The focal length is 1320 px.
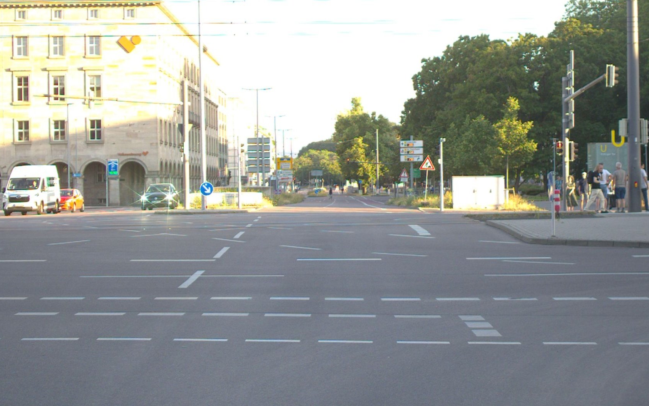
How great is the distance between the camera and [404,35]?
38.8 metres

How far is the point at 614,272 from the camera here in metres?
19.9

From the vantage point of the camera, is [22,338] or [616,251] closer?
[22,338]

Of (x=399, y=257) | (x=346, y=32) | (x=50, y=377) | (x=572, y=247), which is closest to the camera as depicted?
(x=50, y=377)

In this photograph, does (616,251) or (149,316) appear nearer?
(149,316)

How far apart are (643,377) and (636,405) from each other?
130cm

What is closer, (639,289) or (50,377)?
(50,377)

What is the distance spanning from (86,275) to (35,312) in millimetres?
5030

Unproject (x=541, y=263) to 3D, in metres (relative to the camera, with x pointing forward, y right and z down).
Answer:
(21.84, 3.59, 0.99)

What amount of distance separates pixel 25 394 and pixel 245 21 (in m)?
27.3

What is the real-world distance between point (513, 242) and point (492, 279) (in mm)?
7912

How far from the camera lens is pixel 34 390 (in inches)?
379

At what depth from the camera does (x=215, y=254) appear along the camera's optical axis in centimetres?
2436

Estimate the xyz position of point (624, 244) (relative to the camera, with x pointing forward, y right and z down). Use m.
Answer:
(25.01, 5.70, 0.77)

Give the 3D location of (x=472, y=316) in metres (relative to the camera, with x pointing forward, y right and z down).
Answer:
(14.78, 1.66, 1.26)

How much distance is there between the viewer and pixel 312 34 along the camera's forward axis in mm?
38967

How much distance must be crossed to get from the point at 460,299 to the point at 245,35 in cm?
2348

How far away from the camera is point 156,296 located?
16818 millimetres

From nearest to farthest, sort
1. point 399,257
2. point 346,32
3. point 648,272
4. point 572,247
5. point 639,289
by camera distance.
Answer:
point 639,289 < point 648,272 < point 399,257 < point 572,247 < point 346,32

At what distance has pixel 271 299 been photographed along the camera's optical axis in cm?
1639

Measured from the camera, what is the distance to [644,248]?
2468 centimetres

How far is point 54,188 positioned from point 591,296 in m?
57.2

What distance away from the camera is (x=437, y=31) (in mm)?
39147
